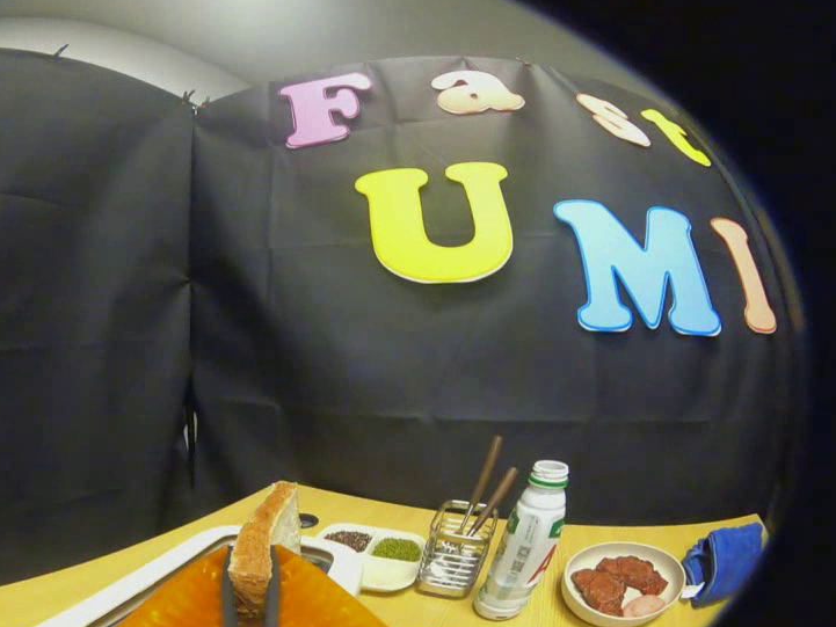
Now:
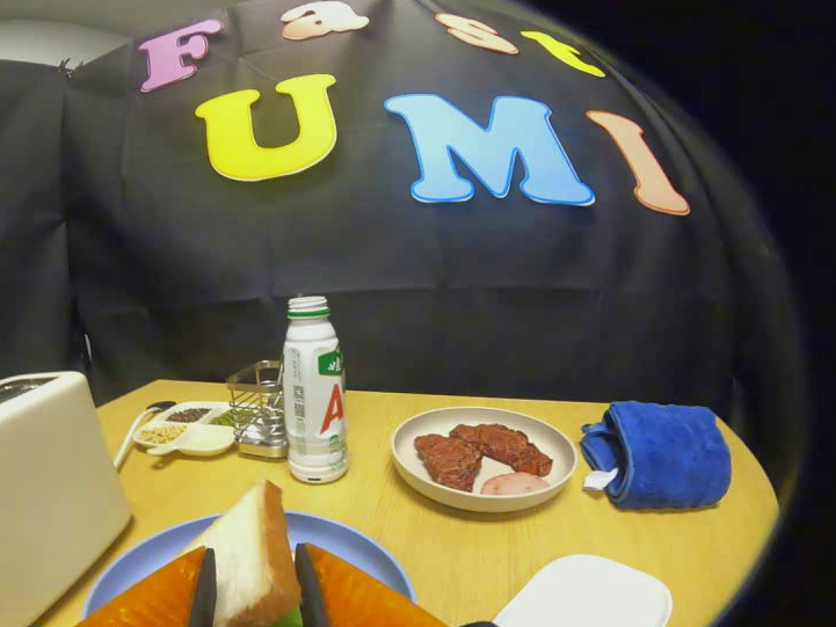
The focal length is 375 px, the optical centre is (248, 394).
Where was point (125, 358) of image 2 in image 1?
[244, 452]
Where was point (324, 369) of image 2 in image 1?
[553, 533]
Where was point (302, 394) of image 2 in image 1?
[526, 554]
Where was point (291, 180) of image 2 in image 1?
[463, 288]
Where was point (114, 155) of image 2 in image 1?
[257, 220]
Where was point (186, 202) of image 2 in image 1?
[345, 291]
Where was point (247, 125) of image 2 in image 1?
[416, 213]
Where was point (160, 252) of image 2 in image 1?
[309, 343]
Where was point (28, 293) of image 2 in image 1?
[144, 361]
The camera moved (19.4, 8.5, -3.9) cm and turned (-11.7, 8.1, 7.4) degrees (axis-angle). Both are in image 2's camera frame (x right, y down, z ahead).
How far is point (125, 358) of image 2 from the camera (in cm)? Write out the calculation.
In image 1: (244, 452)
Lens distortion: too large to triangulate
Depth by eye ≈ 94.5 cm
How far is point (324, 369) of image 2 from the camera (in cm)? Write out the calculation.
In image 1: (553, 533)
Lens distortion: too large to triangulate
Depth by eye ≈ 33.5 cm
